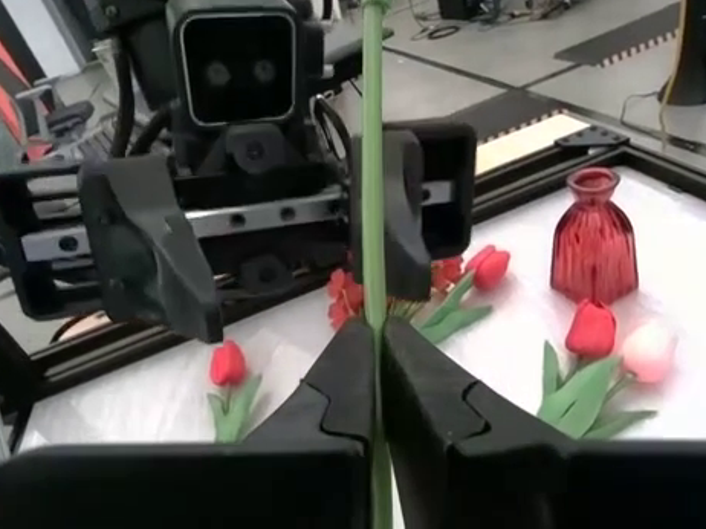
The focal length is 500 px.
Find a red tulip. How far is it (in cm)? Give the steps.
Location: (590, 337)
Edges: (585, 357), (602, 305)
Size in pixels = sqrt((602 - 585)^2 + (357 - 305)^2) = 55 px
Physical size ≈ 4.2 cm
Distance from the camera = focal length * physical size / size in pixels = 500 * 4.2 / 55 = 38.2 cm
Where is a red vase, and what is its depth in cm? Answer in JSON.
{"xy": [593, 253], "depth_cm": 40.0}
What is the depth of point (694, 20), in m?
2.167
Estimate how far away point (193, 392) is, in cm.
47.6
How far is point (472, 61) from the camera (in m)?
3.765
